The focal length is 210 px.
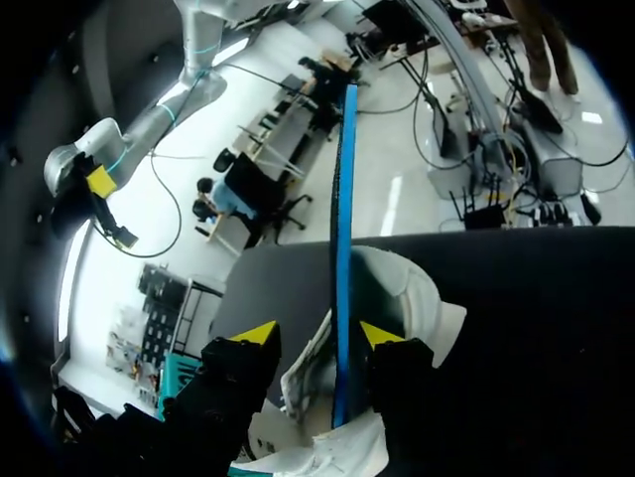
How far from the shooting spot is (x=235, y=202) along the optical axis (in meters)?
2.006

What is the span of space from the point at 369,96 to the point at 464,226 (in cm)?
286.3

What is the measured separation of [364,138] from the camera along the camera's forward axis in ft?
6.834

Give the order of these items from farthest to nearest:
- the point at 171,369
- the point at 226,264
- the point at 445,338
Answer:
the point at 226,264 > the point at 171,369 > the point at 445,338

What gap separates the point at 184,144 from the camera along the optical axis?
2.421m

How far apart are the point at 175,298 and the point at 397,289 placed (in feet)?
8.745

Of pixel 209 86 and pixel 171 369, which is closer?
pixel 171 369

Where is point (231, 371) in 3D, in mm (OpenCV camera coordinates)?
(-35, 51, 68)

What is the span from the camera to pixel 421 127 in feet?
4.739

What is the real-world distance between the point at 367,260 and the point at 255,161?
277.5cm

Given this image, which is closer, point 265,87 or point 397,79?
point 397,79

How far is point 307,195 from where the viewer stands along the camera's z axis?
7.456 feet

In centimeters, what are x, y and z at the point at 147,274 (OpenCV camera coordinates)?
(-201.0, 36.3, 184.6)

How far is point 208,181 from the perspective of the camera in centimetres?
197.3

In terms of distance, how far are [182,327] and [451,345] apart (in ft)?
10.567

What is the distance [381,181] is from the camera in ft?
5.100

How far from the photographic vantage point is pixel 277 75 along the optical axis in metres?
3.259

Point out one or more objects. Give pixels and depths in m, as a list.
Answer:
- white shoe [406,293]: 0.119 m
- insole [343,247]: 0.094 m
